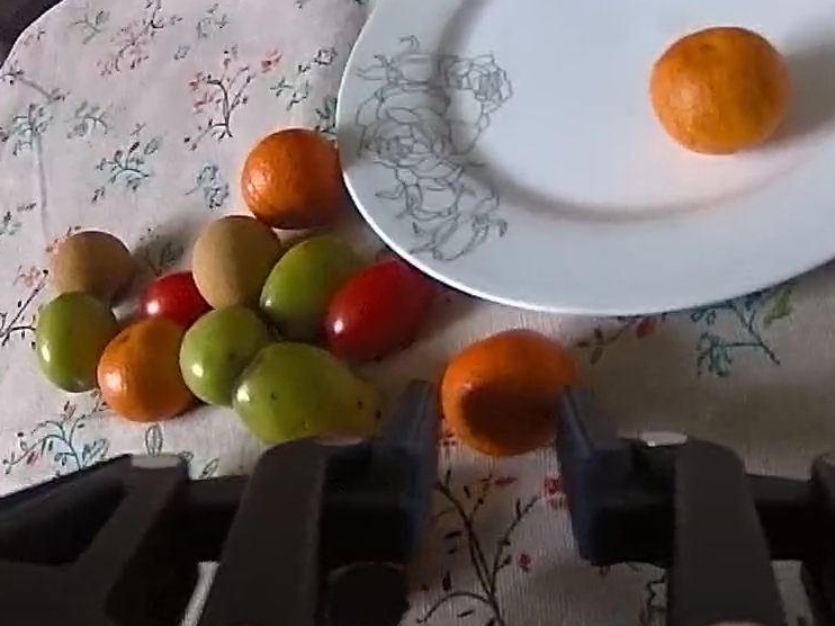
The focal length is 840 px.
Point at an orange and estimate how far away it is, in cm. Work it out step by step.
Pixel: (721, 80)
Edges: (700, 30), (740, 150)
Size in the image = √((740 − 700)² + (150 − 30)²) = 126 px
True size ≈ 3.1 cm
Depth = focal length × true size ÷ size in the image = 840 × 3.1 ÷ 126 = 20.7 cm
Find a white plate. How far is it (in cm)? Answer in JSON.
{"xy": [509, 157], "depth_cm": 24.3}
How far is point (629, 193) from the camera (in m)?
0.220
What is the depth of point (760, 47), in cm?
19.5
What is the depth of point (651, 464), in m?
0.098
